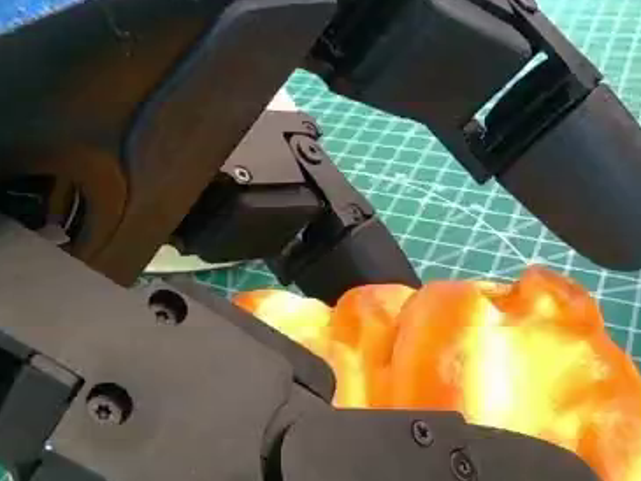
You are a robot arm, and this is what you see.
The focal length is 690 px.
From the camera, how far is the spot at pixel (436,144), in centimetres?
25.1
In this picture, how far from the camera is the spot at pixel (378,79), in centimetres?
11.7
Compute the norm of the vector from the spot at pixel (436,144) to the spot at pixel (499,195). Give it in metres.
0.038
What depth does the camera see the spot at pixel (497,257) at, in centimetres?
19.9
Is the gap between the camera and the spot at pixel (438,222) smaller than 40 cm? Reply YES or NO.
YES
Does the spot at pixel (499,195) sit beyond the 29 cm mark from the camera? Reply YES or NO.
NO
